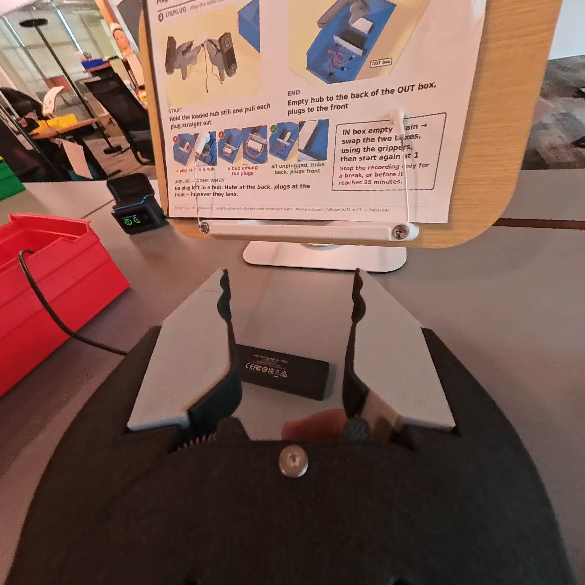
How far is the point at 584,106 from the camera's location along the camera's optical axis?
2551 millimetres

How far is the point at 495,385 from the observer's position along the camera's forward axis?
0.191 meters

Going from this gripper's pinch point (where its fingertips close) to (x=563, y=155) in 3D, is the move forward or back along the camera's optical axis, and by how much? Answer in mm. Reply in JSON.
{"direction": "forward", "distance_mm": 1790}

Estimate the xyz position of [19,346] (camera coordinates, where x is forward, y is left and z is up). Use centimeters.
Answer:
(26.3, 29.3, -5.8)

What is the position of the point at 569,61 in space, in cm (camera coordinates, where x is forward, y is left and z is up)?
(389.4, -440.1, 367.1)

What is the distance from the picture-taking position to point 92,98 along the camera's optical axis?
15.743 ft

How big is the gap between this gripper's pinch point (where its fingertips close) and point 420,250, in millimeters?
234

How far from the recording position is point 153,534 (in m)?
0.041

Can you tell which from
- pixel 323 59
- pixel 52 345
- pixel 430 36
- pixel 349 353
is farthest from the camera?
pixel 52 345

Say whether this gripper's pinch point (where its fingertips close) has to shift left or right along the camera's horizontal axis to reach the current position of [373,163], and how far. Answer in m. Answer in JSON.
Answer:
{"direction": "right", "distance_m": 0.069}

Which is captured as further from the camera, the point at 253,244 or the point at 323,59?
the point at 253,244

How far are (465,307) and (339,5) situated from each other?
10.87 inches

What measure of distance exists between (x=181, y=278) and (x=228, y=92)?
23.5cm

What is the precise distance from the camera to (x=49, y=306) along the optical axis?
0.261 m

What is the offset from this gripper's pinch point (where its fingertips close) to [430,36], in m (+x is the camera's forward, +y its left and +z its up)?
(0.020, -0.098, 0.166)

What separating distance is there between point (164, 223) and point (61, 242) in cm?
24.7

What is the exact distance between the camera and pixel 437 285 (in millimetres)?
270

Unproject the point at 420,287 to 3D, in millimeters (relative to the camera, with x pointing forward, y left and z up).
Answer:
(272, -141, 5)

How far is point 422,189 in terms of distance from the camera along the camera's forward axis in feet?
0.652

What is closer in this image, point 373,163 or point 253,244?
point 373,163

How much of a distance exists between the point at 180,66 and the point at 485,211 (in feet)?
1.011

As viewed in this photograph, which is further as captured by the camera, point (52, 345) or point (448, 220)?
point (52, 345)

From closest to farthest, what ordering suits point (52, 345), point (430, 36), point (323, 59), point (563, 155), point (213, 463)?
point (213, 463) < point (430, 36) < point (323, 59) < point (52, 345) < point (563, 155)

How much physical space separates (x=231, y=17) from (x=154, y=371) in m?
0.299

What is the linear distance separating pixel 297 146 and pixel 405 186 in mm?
101

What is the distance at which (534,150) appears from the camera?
207.4cm

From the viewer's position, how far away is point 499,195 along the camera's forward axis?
18.8cm
